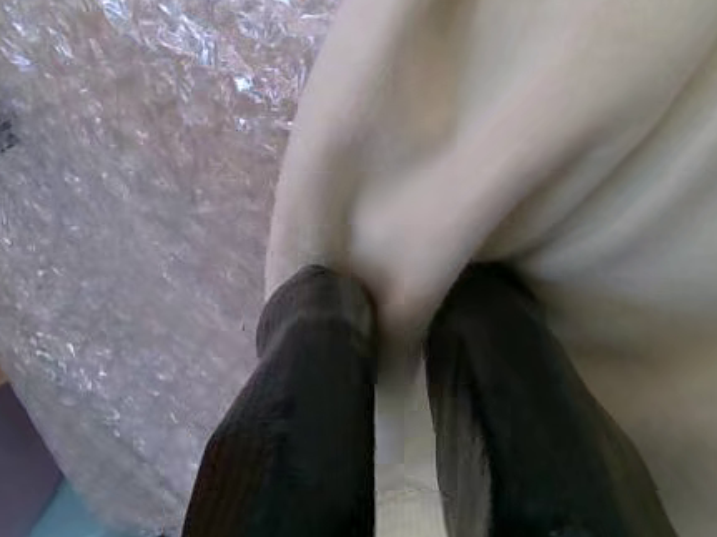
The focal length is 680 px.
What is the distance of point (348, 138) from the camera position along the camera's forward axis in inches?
3.28

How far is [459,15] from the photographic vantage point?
0.245 feet

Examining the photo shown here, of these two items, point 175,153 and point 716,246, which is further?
point 175,153

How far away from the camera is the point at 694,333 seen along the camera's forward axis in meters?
0.084

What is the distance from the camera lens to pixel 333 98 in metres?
0.081

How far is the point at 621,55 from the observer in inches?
2.58

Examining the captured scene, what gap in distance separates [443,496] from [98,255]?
0.125m

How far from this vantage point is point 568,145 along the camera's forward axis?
7.0 cm

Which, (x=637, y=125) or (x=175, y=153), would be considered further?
(x=175, y=153)

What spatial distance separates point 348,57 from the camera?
7.8 centimetres

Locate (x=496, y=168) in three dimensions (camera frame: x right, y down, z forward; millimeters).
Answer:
(15, -11, 74)

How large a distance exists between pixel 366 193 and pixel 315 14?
3.0 centimetres

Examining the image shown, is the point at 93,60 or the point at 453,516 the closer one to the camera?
the point at 453,516

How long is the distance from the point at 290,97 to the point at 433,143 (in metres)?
0.035

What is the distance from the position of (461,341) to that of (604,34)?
0.035 m

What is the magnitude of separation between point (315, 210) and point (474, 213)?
2.4 centimetres

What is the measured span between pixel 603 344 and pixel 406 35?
0.048 m

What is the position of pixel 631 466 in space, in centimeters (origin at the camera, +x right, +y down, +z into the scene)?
(2.5, 1.8, 6.3)

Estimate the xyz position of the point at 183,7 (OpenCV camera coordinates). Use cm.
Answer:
(-2.8, -4.2, 10.7)

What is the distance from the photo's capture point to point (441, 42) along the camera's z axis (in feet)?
0.250

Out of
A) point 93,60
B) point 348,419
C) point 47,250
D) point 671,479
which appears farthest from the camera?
point 47,250

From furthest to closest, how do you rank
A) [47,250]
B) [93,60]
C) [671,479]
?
[47,250] > [93,60] > [671,479]

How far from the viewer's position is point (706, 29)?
0.214ft
